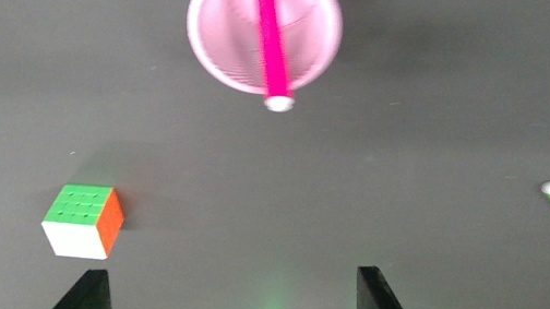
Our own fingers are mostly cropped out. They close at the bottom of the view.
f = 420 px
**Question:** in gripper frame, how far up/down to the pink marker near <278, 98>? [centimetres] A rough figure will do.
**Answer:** 8cm up

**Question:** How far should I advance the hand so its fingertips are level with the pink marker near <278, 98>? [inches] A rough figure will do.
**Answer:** 4in

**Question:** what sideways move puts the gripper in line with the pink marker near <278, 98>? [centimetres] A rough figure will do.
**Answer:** 2cm to the right

